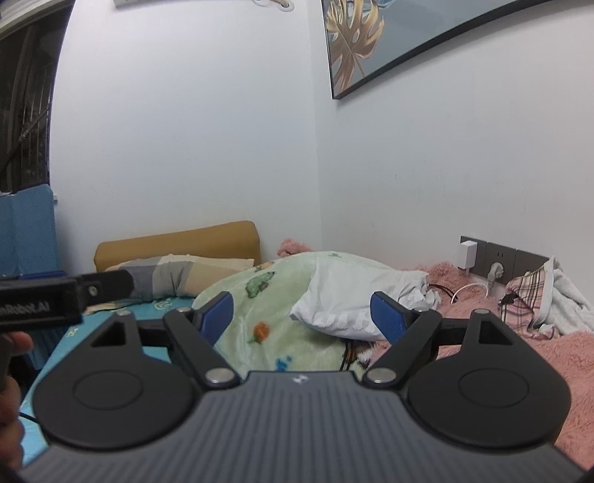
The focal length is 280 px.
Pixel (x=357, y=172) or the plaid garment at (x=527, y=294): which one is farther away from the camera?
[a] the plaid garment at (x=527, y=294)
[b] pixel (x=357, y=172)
[b] pixel (x=357, y=172)
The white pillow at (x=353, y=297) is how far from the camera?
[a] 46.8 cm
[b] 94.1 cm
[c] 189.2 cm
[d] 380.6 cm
[a] 46.8 cm
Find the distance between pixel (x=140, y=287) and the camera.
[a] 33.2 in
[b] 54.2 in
[a] 33.2 in
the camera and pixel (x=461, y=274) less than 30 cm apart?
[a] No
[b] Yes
[a] No
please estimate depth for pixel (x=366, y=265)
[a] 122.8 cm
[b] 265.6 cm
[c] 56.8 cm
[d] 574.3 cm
[c] 56.8 cm
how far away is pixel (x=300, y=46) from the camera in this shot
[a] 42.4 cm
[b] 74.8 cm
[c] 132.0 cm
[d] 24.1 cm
[c] 132.0 cm
